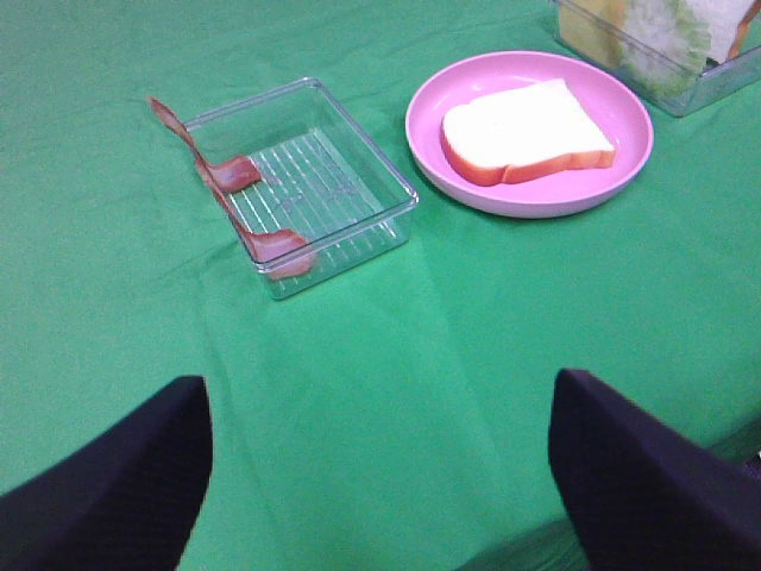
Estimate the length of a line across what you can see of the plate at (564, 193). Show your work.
Actual span ≈ 20.7 cm
Edges: (407, 134), (653, 134)
Apparent span = 653 - 407 = 246 px
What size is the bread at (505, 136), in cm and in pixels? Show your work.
Actual span ≈ 13.2 cm
Edges: (443, 147), (592, 121)
Apparent span = √((592 - 443)² + (147 - 121)²) = 151 px
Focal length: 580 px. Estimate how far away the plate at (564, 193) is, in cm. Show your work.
Distance = focal length × actual span / apparent span = 580 × 20.7 / 246 = 48.8 cm
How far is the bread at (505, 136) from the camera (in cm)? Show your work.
Distance = focal length × actual span / apparent span = 580 × 13.2 / 151 = 50.7 cm
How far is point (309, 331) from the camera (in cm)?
42.6
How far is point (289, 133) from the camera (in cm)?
56.6
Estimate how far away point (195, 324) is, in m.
0.436
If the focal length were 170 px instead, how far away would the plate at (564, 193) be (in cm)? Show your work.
Distance = focal length × actual span / apparent span = 170 × 20.7 / 246 = 14.3 cm
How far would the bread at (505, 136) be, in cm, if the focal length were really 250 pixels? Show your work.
Distance = focal length × actual span / apparent span = 250 × 13.2 / 151 = 21.9 cm
